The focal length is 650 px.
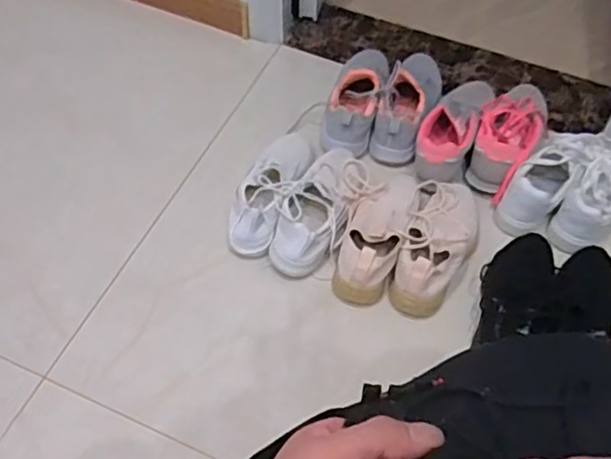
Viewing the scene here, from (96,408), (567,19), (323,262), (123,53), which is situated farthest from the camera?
(567,19)

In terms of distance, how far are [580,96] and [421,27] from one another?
34.3 centimetres

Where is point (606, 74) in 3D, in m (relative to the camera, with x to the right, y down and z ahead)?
(0.594, -0.303, 1.313)

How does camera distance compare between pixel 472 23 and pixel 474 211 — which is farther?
pixel 472 23

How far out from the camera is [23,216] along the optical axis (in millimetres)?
1008

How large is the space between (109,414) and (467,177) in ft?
2.192

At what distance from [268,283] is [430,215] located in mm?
264

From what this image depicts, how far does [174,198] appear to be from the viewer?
1.076m

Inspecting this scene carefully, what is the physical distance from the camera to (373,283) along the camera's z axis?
0.925m

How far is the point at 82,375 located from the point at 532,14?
3.763 ft

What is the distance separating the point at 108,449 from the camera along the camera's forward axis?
825mm

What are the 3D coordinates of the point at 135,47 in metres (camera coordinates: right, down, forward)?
(-0.328, -0.345, 1.275)

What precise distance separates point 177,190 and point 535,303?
0.591m

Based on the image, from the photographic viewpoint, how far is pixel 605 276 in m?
0.950

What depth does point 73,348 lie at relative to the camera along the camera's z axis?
912mm

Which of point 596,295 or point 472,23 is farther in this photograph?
point 472,23

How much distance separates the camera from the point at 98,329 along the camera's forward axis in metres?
0.927

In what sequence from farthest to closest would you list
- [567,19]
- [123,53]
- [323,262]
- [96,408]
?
[567,19]
[123,53]
[323,262]
[96,408]

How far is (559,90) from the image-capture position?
123.1 centimetres

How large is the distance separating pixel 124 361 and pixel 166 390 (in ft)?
0.256

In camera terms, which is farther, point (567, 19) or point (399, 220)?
point (567, 19)

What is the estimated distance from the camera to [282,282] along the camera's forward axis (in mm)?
967

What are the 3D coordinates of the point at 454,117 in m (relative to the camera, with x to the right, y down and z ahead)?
(0.242, -0.180, 1.074)
